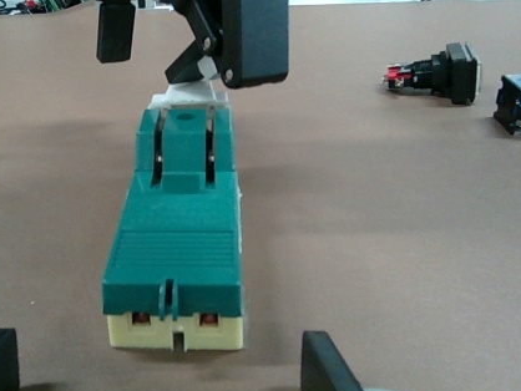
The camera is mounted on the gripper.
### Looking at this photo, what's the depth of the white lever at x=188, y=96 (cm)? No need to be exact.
24 cm

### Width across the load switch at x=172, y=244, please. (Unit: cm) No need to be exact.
4 cm

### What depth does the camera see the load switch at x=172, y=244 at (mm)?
161 mm

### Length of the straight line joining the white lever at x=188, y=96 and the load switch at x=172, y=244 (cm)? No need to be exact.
10 cm

